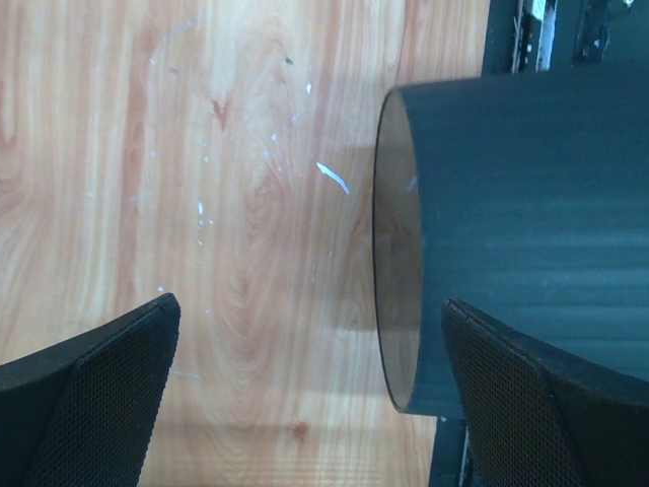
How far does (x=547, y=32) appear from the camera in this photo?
0.363 metres

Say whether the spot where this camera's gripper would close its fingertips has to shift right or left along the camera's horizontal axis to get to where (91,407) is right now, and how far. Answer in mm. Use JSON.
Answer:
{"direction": "left", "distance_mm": 44}

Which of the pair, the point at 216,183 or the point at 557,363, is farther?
the point at 216,183

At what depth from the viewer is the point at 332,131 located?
1.135ft

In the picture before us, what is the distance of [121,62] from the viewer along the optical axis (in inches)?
12.72

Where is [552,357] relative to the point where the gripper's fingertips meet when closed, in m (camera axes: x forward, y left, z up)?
(-0.055, -0.054, -0.004)

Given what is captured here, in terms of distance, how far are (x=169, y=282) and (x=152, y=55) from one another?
173 mm

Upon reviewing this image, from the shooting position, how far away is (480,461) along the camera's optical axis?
0.116 m

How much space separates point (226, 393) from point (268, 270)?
10.5 cm

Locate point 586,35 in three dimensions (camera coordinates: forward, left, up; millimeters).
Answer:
(365, -215, 171)

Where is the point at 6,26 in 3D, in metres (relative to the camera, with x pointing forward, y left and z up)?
(0.311, 0.233, 0.159)

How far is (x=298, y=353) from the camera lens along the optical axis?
35.4 cm

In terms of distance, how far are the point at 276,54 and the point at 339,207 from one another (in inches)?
5.02

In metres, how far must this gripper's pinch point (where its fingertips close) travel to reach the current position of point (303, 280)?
0.202

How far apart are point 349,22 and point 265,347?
26.4 cm

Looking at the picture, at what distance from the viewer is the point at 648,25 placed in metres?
0.369

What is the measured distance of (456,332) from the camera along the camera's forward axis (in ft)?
0.447

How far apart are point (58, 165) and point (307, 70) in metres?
0.203

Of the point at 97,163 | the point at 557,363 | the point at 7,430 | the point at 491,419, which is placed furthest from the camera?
the point at 97,163

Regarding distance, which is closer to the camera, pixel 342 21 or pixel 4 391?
pixel 4 391

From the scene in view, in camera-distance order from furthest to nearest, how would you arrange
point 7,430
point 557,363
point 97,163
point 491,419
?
point 97,163 > point 491,419 > point 557,363 > point 7,430

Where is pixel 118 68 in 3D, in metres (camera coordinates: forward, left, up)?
(0.323, 0.155, 0.131)

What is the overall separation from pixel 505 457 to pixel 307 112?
29.0 cm

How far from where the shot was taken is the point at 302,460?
1.182 feet

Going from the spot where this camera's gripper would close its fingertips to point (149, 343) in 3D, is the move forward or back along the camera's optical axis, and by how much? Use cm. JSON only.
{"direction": "back", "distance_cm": 2.8}

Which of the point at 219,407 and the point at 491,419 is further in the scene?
the point at 219,407

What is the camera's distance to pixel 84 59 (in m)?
0.320
